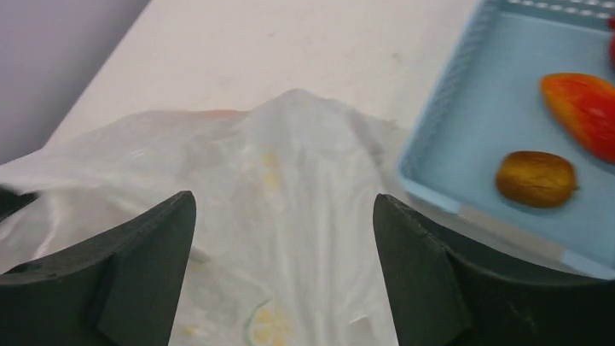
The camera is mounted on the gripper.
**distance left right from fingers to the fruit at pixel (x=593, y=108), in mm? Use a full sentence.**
In the left-right direction, the fruit at pixel (x=593, y=108) is displaced from the claw by 286 millimeters to the right.

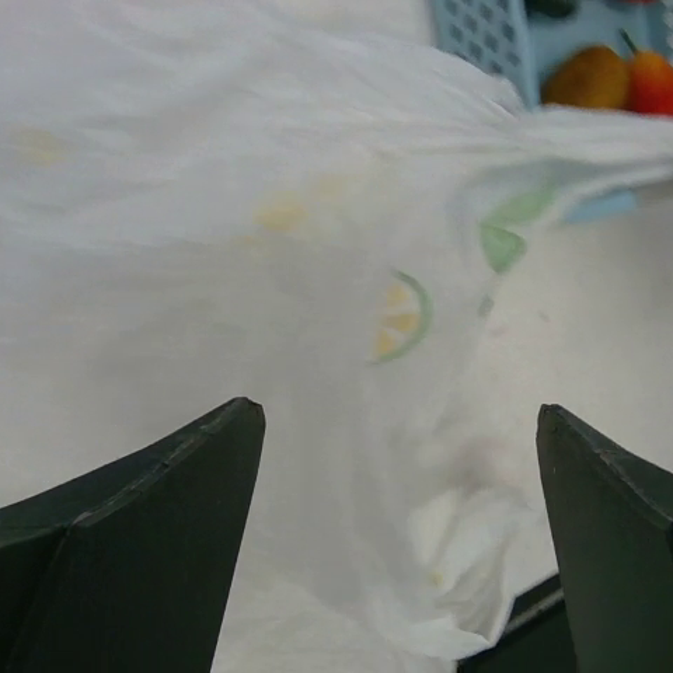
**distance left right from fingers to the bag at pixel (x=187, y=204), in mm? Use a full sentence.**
In the left-right direction, the bag at pixel (x=187, y=204) is displaced from the claw by 115 millimeters to the left.

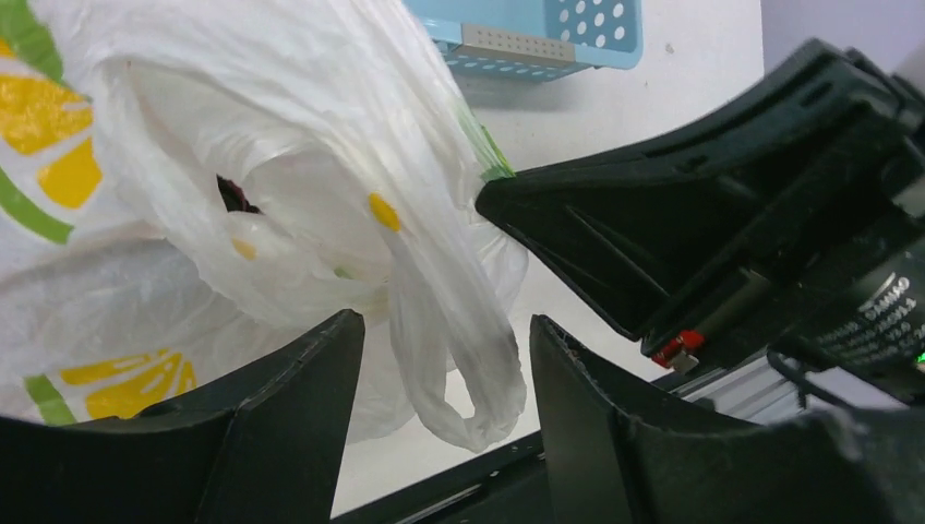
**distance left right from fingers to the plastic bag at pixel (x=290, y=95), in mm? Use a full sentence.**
In the left-right direction, the plastic bag at pixel (x=290, y=95) is displaced from the claw by 39 millimeters to the left.

